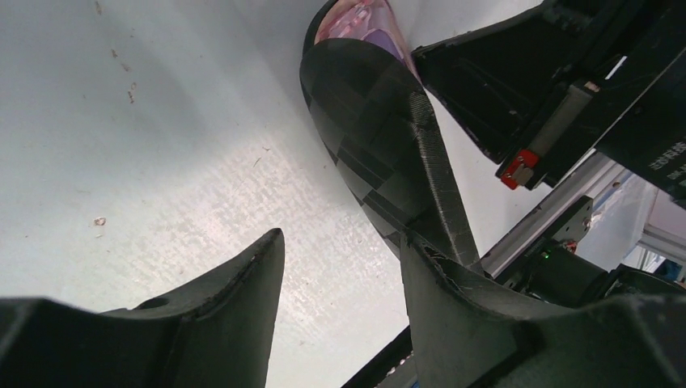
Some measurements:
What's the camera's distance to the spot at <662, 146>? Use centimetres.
It's roughly 11.6cm from the lens.
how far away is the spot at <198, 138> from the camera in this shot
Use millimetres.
It's 158mm away.
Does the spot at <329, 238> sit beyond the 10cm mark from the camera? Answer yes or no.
Yes
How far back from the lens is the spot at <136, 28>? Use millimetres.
I'd estimate 130mm.
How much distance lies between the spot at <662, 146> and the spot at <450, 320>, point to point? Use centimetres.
The distance is about 10.3cm.
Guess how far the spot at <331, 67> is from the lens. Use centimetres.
The depth is 14.3cm.
